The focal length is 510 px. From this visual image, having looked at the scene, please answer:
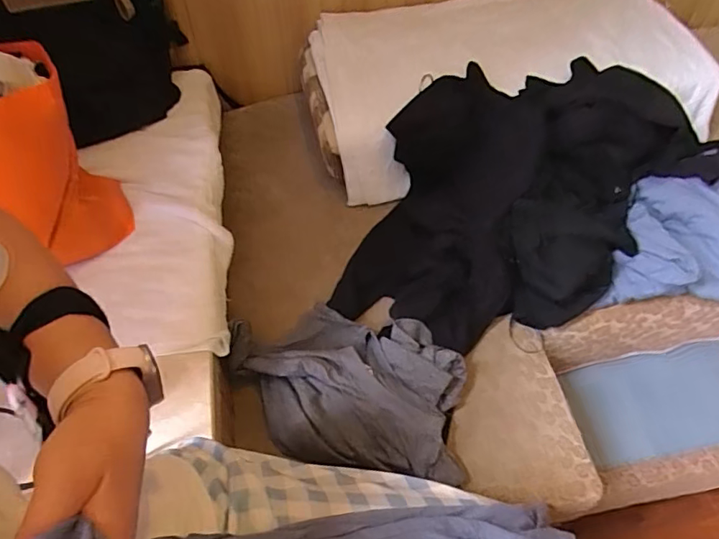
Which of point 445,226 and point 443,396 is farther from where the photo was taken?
point 445,226

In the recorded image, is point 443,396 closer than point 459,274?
Yes

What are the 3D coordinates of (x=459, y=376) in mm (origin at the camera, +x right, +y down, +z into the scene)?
(123, 132, 633)

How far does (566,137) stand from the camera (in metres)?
0.742

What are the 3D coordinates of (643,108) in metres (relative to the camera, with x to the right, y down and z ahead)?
(0.389, -0.222, 0.706)

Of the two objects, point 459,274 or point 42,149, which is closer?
point 42,149

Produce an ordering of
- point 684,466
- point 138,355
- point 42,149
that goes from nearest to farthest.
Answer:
point 138,355 → point 42,149 → point 684,466

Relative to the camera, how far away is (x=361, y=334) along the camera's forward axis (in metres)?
0.711

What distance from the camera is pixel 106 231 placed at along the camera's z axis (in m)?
0.682

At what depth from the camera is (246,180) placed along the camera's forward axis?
0.953m

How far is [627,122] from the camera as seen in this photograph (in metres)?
0.708

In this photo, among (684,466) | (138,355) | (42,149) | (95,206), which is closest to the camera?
(138,355)

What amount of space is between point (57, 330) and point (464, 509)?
0.368m

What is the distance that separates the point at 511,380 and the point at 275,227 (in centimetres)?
45.5

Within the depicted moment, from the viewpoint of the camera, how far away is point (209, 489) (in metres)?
0.419

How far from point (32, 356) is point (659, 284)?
71.3cm

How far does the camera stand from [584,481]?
1.942ft

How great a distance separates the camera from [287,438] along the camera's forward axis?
0.634m

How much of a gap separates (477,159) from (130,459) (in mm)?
682

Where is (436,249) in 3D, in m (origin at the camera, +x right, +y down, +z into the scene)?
(0.110, -0.028, 0.733)

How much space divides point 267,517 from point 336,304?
1.223 feet

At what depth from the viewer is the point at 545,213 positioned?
71.9cm

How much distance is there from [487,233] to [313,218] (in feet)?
0.993
